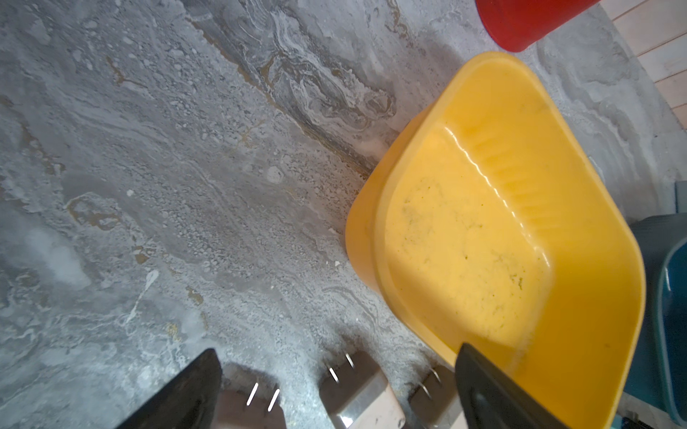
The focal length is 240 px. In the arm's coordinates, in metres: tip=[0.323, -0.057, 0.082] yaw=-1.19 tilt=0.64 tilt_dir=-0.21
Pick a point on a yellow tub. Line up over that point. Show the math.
Yellow tub: pixel (492, 245)
Spot straight below the gripper: (298, 307)
Offset right in the image ≈ 0.175 m
Offset up in the image ≈ 0.033 m
Image right, in the arm's axes = (cos(yaw), sin(yaw)) = (cos(-1.19), sin(-1.19)) = (0.372, -0.928)
Image up, in the arm's axes = (-sin(yaw), cos(yaw)) = (0.928, 0.372)
Move = offset right · image right + offset up · image up = 0.175 · (0.372, -0.928) + 0.033 · (0.928, 0.372) = (0.096, -0.150) m
Target = tip + move = (0.323, -0.057) + (0.096, -0.150) = (0.419, -0.207) m
Length of the move = √(0.096² + (-0.150)²) = 0.178 m
Already lined up (within 0.02 m)? 0.178 ≥ 0.02, so no
